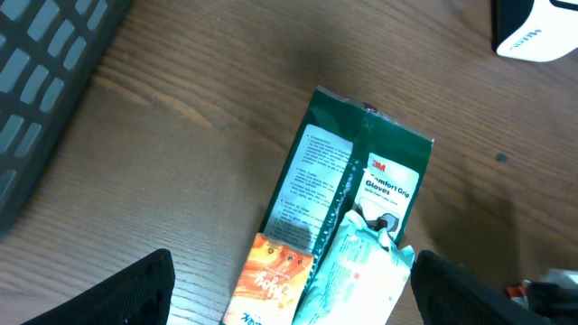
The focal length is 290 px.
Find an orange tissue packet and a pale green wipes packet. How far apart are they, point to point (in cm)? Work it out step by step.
Orange tissue packet: pixel (277, 264), depth ≈ 23.5 cm
Pale green wipes packet: pixel (362, 276), depth ≈ 24.8 cm
Offset in the image plane ≈ 7.3 cm
Depth offset = 24.8 − 23.5 = 1.3 cm
Straight-line distance = √(offset in the image plane² + depth offset²) = √(7.3² + 1.3²) = 7.4 cm
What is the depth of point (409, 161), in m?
0.30
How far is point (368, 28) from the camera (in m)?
0.33
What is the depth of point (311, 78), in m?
0.31
